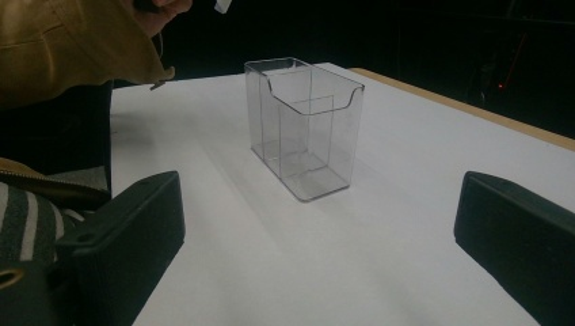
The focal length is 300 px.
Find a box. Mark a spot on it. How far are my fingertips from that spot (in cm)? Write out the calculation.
Where the fingertips would meet: at (310, 180), depth ≈ 11.2 cm
Box: at (305, 125), depth ≈ 23.5 cm
Ahead = object depth - fingertip depth = 23.5 - 11.2 = 12.3 cm
Right of the fingertips ≈ 0.6 cm
Down from the fingertips ≈ -3.6 cm
Straight-line distance = √(ahead² + right² + down²) = √(12.3² + 0.6² + (-3.6)²) = 12.8 cm
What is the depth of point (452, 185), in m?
0.303
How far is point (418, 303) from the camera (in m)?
0.188
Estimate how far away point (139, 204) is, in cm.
7.0
